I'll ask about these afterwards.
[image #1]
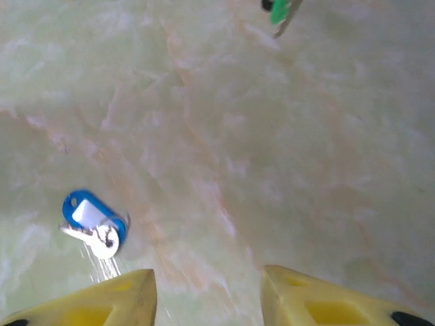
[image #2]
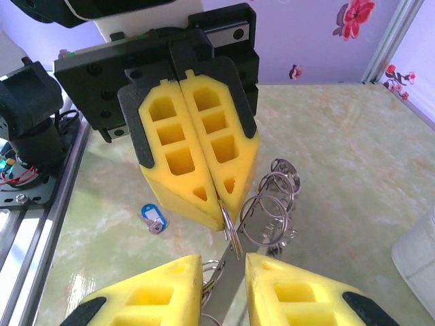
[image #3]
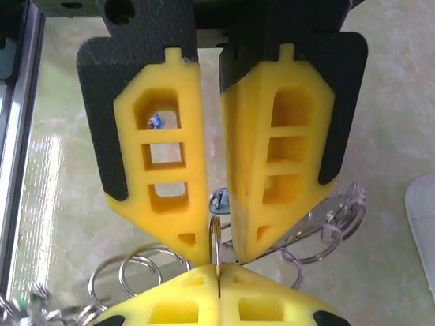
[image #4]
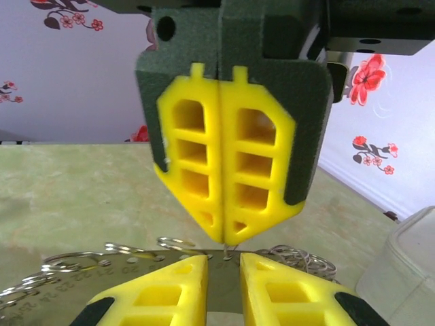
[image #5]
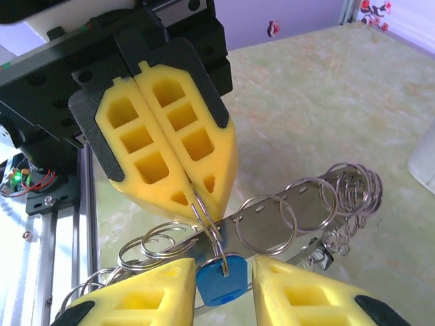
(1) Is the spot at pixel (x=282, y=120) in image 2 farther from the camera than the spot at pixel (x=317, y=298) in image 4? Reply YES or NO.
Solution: YES
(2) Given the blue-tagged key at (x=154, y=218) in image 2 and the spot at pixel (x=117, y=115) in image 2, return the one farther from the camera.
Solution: The blue-tagged key at (x=154, y=218) in image 2
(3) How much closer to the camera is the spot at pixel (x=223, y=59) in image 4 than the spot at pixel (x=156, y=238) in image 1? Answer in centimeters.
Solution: 13.0 cm
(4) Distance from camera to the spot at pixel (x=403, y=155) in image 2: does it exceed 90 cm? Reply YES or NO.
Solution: NO
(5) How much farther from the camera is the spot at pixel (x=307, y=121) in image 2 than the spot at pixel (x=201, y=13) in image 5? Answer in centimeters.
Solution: 41.6 cm
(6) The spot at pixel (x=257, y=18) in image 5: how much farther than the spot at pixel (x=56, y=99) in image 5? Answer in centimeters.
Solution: Around 59.1 cm
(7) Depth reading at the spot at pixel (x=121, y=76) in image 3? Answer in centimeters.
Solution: Around 6.5 cm
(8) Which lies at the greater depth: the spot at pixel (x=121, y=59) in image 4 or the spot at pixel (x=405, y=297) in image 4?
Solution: The spot at pixel (x=121, y=59) in image 4
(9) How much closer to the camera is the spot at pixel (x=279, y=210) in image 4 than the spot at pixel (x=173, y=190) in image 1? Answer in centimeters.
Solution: 11.9 cm
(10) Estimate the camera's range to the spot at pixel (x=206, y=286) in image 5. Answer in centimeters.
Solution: Around 10.7 cm
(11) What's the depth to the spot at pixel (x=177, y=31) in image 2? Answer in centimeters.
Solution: Around 13.4 cm
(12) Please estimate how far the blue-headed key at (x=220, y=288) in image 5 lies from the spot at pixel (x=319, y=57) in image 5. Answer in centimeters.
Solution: Around 61.2 cm
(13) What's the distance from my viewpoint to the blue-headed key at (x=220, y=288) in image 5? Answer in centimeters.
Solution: Around 10.9 cm
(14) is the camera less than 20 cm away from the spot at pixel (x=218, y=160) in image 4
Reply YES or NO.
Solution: YES
